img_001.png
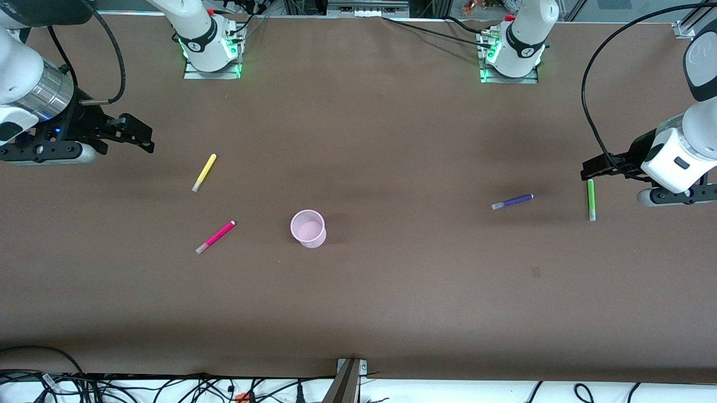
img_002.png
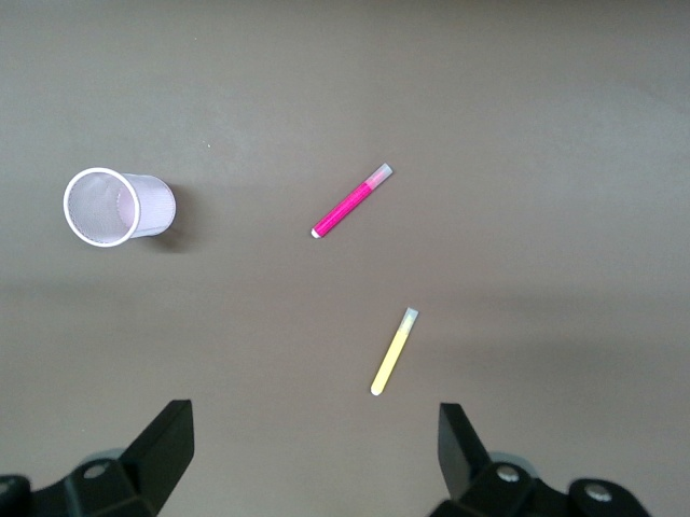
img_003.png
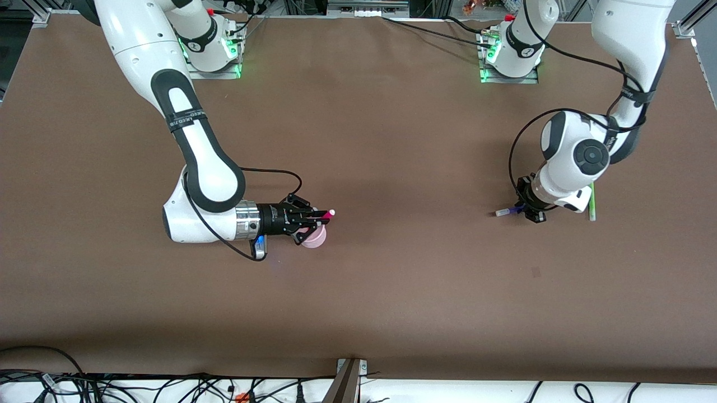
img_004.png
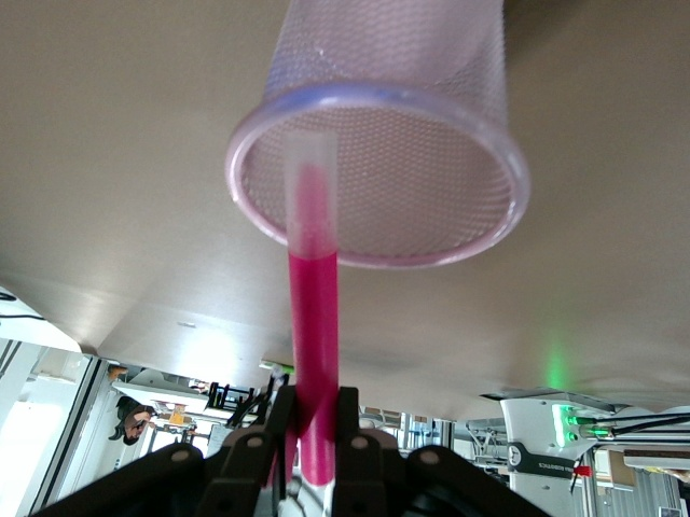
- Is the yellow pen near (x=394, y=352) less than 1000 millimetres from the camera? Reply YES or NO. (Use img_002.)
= YES.
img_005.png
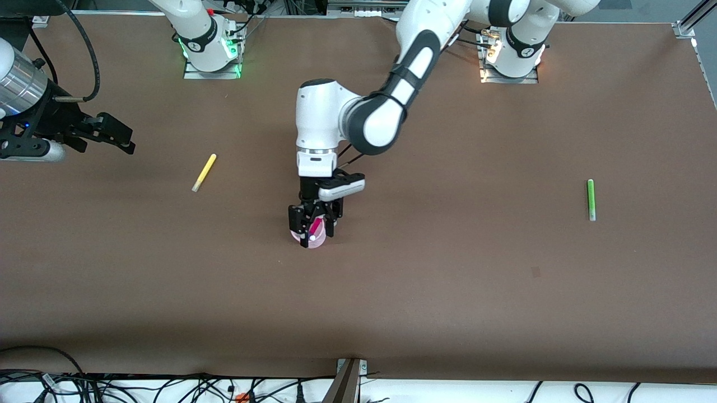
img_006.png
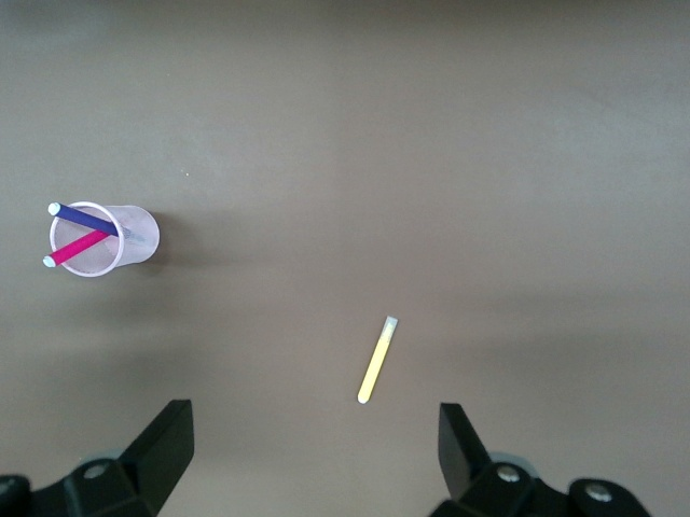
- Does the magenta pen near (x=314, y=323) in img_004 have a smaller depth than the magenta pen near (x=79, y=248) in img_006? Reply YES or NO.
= YES.
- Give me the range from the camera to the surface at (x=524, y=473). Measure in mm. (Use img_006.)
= 105
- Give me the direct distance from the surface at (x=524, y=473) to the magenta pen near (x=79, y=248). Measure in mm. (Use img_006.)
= 549
